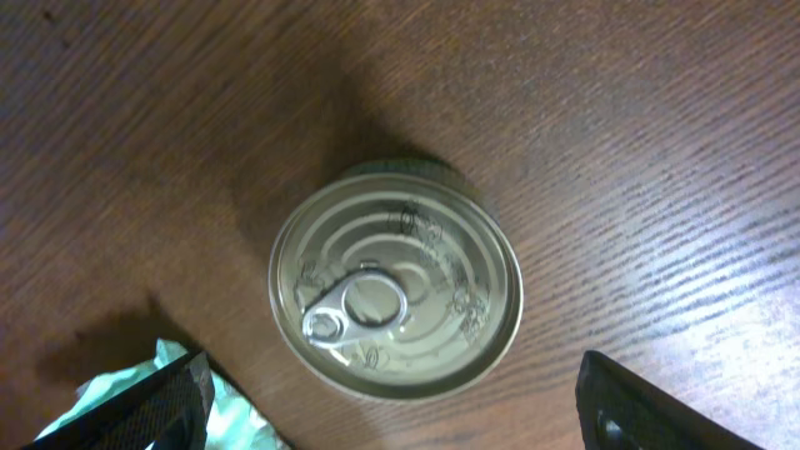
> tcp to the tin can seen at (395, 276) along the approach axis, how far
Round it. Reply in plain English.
Something like 3 cm.
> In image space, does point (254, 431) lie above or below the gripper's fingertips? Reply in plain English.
Point (254, 431) appears below the gripper's fingertips in the photo.
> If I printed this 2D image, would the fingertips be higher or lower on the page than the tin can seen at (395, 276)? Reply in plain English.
In the 2D image, the fingertips appear lower than the tin can seen at (395, 276).
